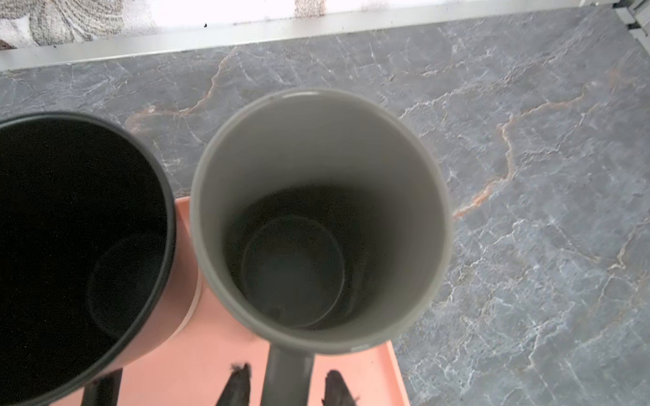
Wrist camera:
(1) Which of the black-lined mug near (16, 259) and the point at (550, 224) is at the greater distance from the camera?
(a) the point at (550, 224) (b) the black-lined mug near (16, 259)
Solution: (a)
(2) How far does the camera sit from the point at (524, 222)?
(a) 439mm (b) 250mm
Solution: (b)
(3) Give me the depth of the point at (508, 294).
(a) 124mm (b) 762mm (c) 227mm (d) 416mm
Solution: (c)
(4) Checking: how far is the point at (442, 229) from my camera right now?
(a) 141mm (b) 100mm (c) 199mm
Solution: (b)
(5) From where this photo was taken, how far away is the point at (103, 158)?
(a) 350mm (b) 199mm (c) 113mm
Solution: (c)
(6) Can you tell me which is farther away, the point at (157, 99) or the point at (511, 29)?
(a) the point at (511, 29) (b) the point at (157, 99)
Solution: (a)
